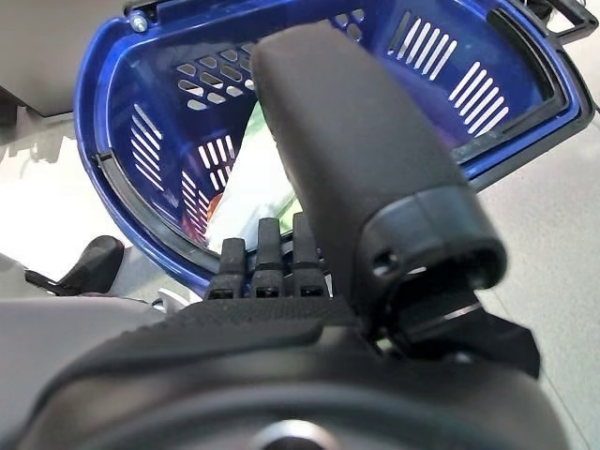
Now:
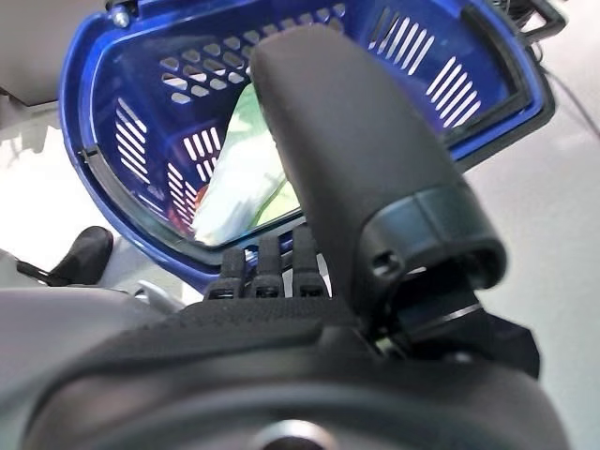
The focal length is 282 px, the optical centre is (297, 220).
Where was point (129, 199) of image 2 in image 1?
[142, 205]
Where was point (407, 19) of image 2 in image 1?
[428, 24]
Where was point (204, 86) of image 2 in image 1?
[221, 93]
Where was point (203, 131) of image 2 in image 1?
[218, 139]
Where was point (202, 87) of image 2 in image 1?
[218, 94]
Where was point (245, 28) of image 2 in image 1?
[263, 33]
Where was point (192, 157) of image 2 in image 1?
[206, 166]
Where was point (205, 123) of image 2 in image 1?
[221, 131]
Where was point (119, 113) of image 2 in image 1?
[135, 119]
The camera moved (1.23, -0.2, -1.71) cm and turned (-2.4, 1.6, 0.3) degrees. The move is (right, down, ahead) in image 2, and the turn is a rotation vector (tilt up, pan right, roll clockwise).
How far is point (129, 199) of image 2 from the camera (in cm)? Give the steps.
Match in image 1: (142, 205)
Lens distortion: small
With the camera's turn undone = (142, 205) rotated by (2.4, -1.6, -0.3) degrees = (131, 194)
Parallax in y = 194 - 199 = -5 px, too small to triangulate
Depth ≈ 22.1 cm
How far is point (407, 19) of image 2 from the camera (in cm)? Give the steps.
Match in image 1: (428, 24)
Lens distortion: small
With the camera's turn undone = (428, 24) rotated by (2.4, -1.6, -0.3) degrees = (421, 8)
Parallax in x = 421 - 407 = 14 px
Pixels from centre = 421 - 297 = 124 px
Depth = (focal length * move right - pixels from centre * move ahead) / parallax = (282 * 1.23 - 124 * (-1.71)) / 14 = (346.86 - (-212.04)) / 14 = 558.9 / 14 = 39.9 cm
